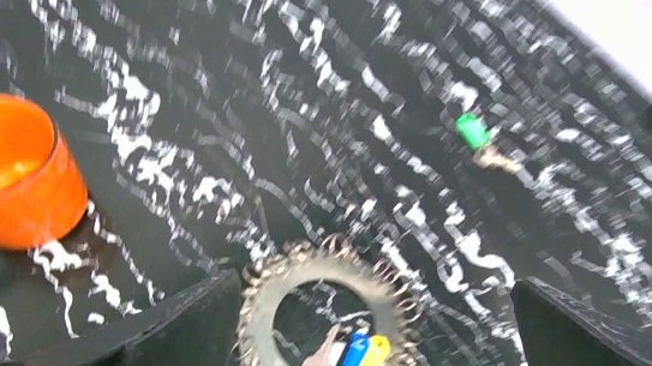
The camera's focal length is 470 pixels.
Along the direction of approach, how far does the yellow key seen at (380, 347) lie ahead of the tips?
9.3 centimeters
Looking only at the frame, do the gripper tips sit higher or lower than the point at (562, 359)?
higher
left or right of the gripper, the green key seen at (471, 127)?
right
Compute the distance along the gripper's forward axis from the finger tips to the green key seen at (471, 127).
35.2 centimeters
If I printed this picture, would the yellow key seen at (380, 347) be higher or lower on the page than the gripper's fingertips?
lower
